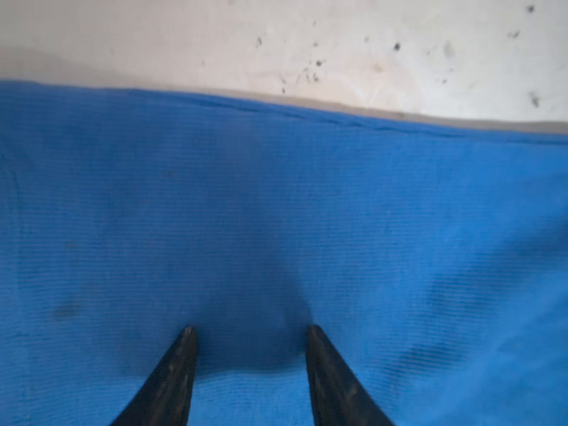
(1) Say the depth of the spot at pixel (355,224). In centimeters, please. Digits only.
Solution: 9.8
(2) Say the depth of the blue cloth located at (253,203). In centimeters, please. Digits only.
Solution: 9.0
(3) Say the depth of the spot at pixel (421,170). In centimeters, please. Digits only.
Solution: 9.9
(4) Say the depth of the spot at pixel (385,371). In centimeters, please. Digits only.
Solution: 10.4
(5) Say the depth of the spot at pixel (376,398). In centimeters, please. Digits only.
Solution: 10.6
(6) Say the depth of the spot at pixel (227,74). In centimeters, please. Digits only.
Solution: 8.4
(7) ok so the spot at pixel (384,36) and the spot at pixel (344,388), which one is further away from the camera in this shot
Solution: spot at pixel (384,36)
